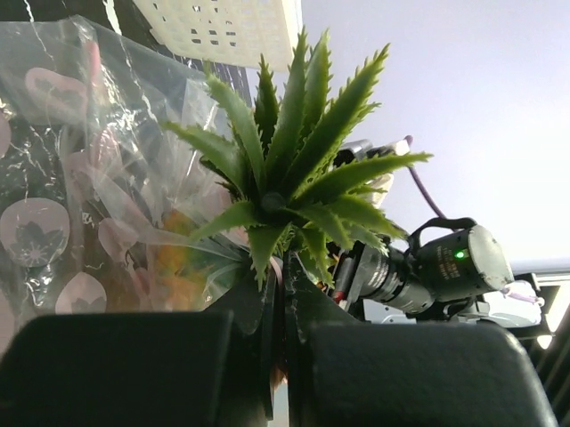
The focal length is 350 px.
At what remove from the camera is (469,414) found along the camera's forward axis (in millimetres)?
30

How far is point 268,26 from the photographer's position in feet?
0.631

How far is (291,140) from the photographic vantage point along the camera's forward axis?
0.110m

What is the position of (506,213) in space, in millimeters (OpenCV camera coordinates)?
(486, -6, 760)

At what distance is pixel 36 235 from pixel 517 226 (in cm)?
88.9

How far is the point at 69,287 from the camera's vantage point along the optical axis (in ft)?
0.491

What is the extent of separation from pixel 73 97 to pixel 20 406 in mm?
171

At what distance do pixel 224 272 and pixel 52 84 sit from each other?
113 mm

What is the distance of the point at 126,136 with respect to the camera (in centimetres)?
20.1

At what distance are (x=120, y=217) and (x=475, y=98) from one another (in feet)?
2.163

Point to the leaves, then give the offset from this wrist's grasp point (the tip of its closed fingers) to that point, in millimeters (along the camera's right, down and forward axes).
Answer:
[294, 169], offset (5, -35, -37)

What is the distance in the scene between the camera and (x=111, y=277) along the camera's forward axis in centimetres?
17.5

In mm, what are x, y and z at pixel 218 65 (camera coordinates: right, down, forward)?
(-81, -181, 412)

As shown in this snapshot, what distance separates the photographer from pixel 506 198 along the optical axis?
0.739 m

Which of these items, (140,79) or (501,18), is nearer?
(140,79)

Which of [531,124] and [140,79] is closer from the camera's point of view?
[140,79]

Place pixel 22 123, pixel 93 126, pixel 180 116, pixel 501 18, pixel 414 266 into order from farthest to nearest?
pixel 501 18 → pixel 414 266 → pixel 180 116 → pixel 93 126 → pixel 22 123

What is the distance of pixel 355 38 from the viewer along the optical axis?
23.44 inches
